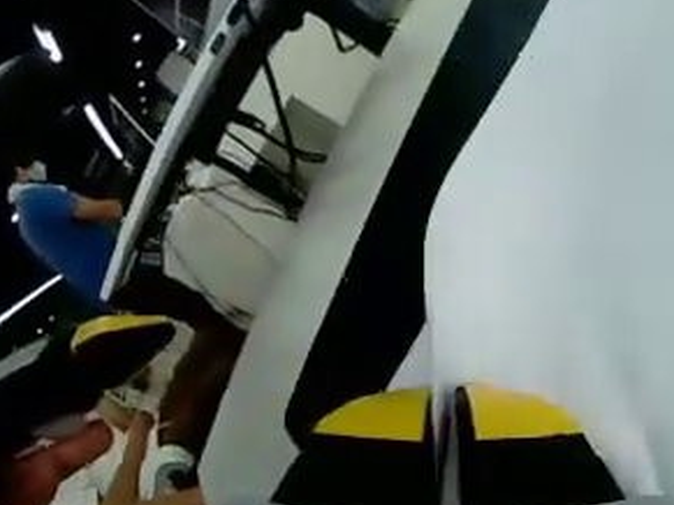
Question: Where along the depth axis is point column 524, row 367, counting from the camera?
Answer: Roughly 4.8 inches

Question: From this vantage point, how far off is point column 267, row 309?
Answer: Roughly 14.9 inches

Question: Along the viewing direction, how far away is point column 624, row 207?
Answer: Roughly 4.5 inches

Question: So which is further, point column 302, row 86 or point column 202, row 137?
Answer: Point column 302, row 86

Question: Say which is more distant from the camera: point column 66, row 434 or point column 501, row 413.
Answer: Point column 66, row 434

Question: Compute the norm of the vector from point column 624, row 207 to point column 302, row 86.
Answer: Roughly 73.4 inches

Question: Give the 3D distance separating point column 66, row 434 and point column 501, row 413.
Answer: Roughly 7.8 inches

